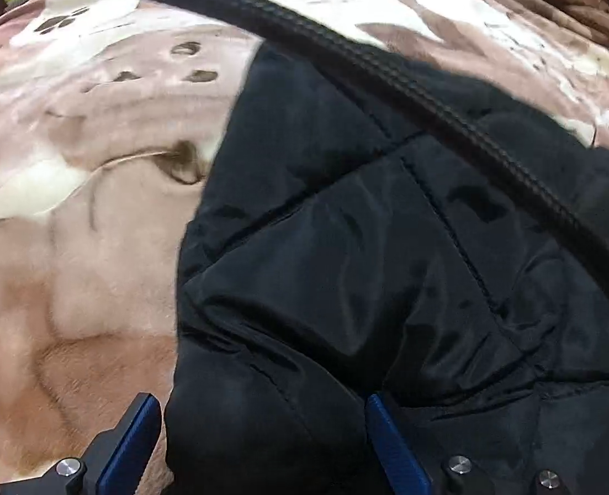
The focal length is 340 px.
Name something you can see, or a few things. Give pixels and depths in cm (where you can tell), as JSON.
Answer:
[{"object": "black braided cable", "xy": [433, 103]}, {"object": "black quilted jacket", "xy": [406, 263], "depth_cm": 13.5}]

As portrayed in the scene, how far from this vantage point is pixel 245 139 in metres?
0.15

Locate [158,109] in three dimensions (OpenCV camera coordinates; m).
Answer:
(-0.104, -0.108, 0.226)

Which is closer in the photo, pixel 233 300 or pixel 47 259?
pixel 233 300

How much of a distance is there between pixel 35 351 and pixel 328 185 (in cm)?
17.2

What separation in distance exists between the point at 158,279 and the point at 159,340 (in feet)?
0.10

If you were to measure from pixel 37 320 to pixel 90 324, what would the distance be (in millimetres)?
37

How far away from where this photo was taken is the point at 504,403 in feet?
0.38

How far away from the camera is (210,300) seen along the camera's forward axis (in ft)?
0.40

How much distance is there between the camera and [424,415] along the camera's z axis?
118 millimetres

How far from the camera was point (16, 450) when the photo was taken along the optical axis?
0.11 metres

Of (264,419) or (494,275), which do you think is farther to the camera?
(494,275)

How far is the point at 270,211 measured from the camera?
5.54 inches

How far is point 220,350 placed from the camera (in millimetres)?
121

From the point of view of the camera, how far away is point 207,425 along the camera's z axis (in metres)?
0.10

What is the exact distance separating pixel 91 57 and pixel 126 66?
79mm

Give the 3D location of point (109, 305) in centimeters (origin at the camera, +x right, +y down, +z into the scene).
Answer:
(-10.0, 2.7, 15.4)

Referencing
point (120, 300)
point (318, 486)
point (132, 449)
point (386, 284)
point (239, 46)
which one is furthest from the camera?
point (239, 46)
